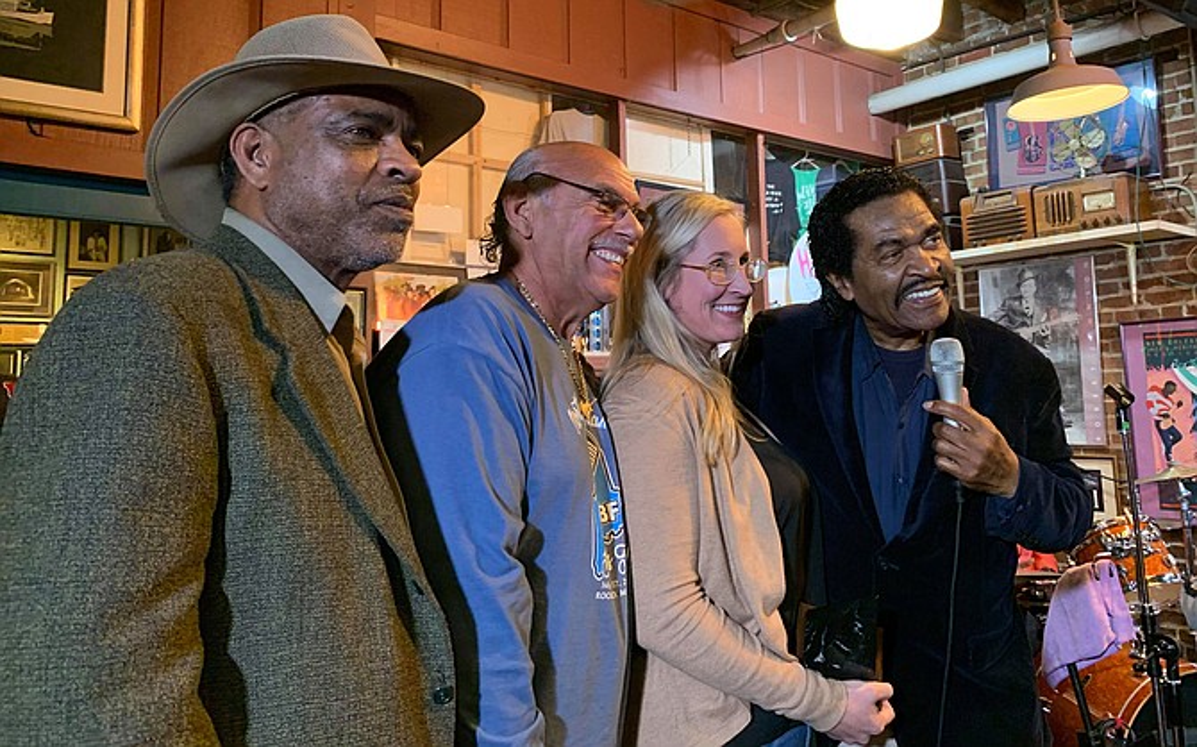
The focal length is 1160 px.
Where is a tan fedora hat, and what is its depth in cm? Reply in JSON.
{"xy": [270, 84], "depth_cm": 118.9}
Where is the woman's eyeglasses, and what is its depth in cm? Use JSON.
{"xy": [731, 270], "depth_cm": 164.3}
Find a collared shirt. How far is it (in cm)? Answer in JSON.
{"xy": [888, 429], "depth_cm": 172.2}
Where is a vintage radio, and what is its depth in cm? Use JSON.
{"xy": [1090, 204], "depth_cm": 349.8}
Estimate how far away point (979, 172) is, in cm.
405.6
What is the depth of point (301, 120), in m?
1.195
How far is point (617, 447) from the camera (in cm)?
141.0
